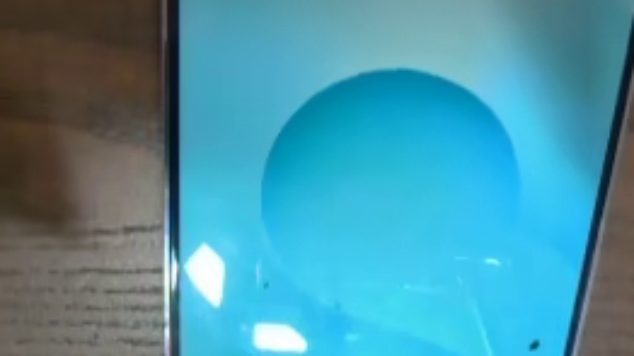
What's the range from the camera to the surface at (552,194)? [millimetres] Answer in JSON.
Answer: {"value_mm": 124}
How far into the scene is the surface at (485,156), counting from the camera? [millimetres] Answer in JSON.
Answer: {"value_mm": 121}
So how far away from us is the surface at (177,124) in this picture? [millimetres] Answer in JSON.
Answer: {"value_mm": 118}
What depth would a depth sensor at the camera report for the surface at (71,340)? [millimetres] Answer in JSON.
Answer: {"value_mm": 136}
How far off is the surface at (163,163) from whoever took this picture? [millimetres] Answer in JSON.
Answer: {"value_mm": 127}
